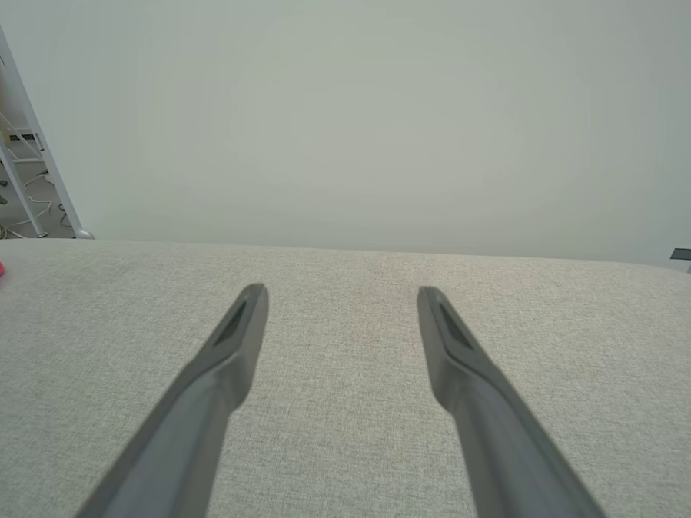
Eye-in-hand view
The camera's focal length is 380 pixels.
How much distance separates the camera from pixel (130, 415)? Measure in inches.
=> approximately 10.1 inches
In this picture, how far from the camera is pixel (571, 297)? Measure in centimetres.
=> approximately 38.3 centimetres
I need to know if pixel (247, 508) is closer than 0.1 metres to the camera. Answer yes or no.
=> no
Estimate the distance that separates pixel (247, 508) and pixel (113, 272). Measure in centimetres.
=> approximately 33.0 centimetres
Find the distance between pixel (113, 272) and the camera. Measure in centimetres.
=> approximately 42.4 centimetres
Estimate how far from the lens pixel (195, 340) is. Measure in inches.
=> approximately 12.6 inches
